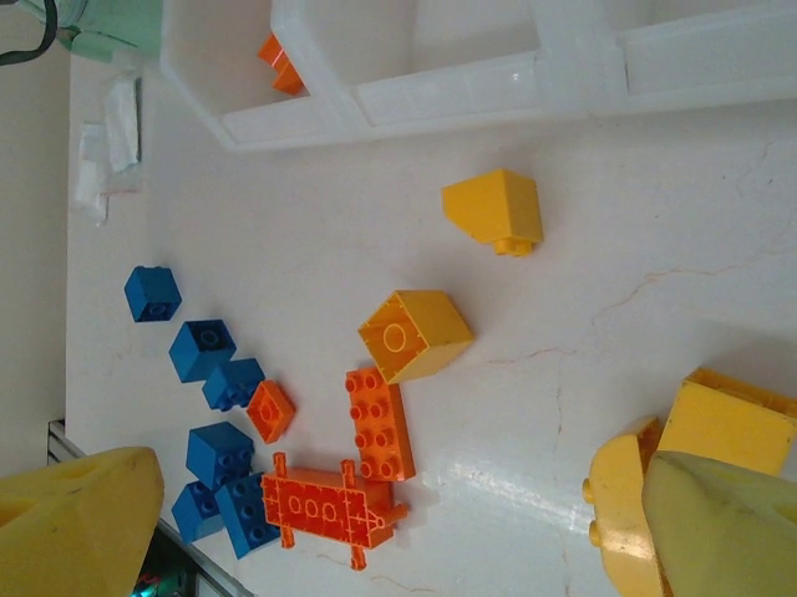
(1) Sideways move to line up with the yellow brick at x=735, y=423, please. Answer in cm.
Solution: 10.3cm to the right
(2) How much approach distance remains between the fingertips and the yellow brick at x=735, y=423, in cm?
Solution: 4.9cm
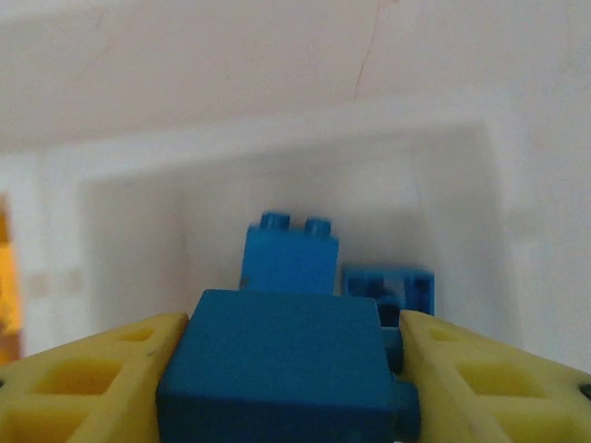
(3) Sideways move to line up with the brick at x=274, y=363, please. Answer in cm.
Solution: 0.3cm to the left
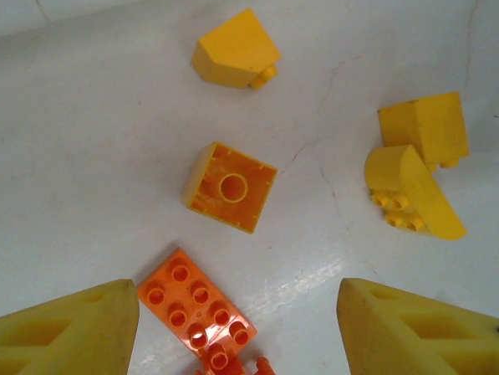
(4) Sideways move to line up with the red-orange two-by-four brick at x=198, y=304, please. Answer in cm.
Solution: 1.9cm to the left
